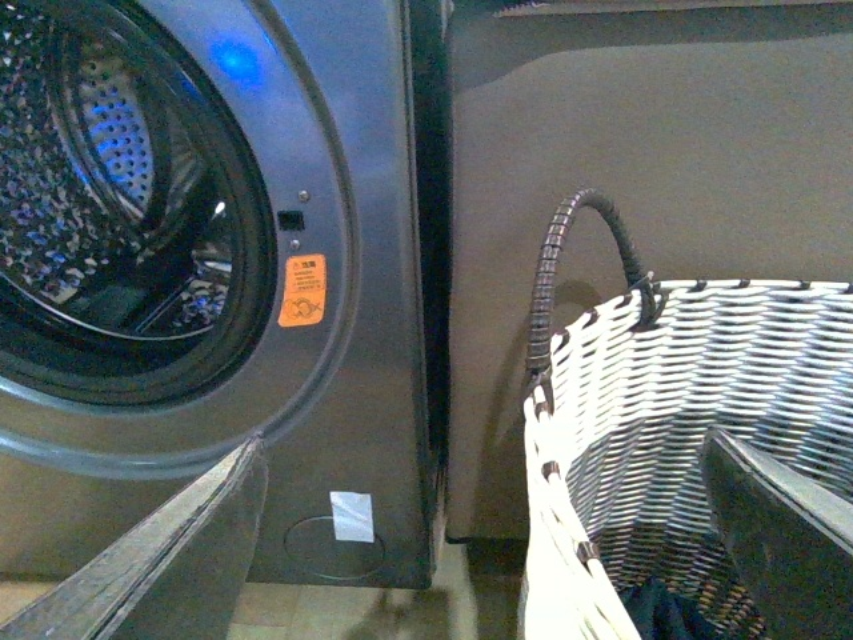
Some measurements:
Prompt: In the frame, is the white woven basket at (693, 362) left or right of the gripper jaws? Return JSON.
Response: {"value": "right"}

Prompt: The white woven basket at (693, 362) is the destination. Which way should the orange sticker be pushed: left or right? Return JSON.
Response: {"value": "right"}

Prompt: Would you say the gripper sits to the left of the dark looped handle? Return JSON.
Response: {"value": true}

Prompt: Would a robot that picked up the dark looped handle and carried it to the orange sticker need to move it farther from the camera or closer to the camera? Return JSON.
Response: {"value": "farther"}

